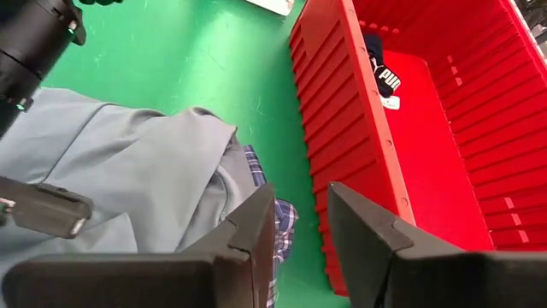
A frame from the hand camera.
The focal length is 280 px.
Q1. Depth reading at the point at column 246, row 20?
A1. I'd estimate 575 mm.

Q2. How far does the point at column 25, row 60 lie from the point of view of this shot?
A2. Roughly 160 mm.

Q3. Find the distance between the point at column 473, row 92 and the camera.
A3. Roughly 605 mm.

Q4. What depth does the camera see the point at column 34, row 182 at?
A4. It's 277 mm away.

